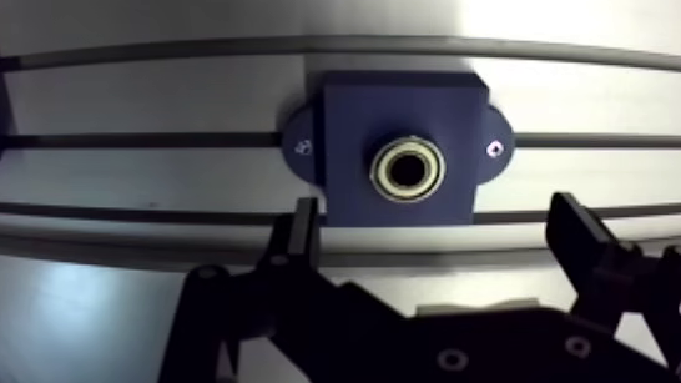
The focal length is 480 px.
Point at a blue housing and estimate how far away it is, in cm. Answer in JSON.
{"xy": [362, 114], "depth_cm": 21.3}
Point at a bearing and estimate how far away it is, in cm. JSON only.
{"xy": [408, 167], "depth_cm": 22.2}
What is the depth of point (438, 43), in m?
0.23
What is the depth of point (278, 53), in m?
0.23
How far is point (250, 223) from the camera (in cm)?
27.1
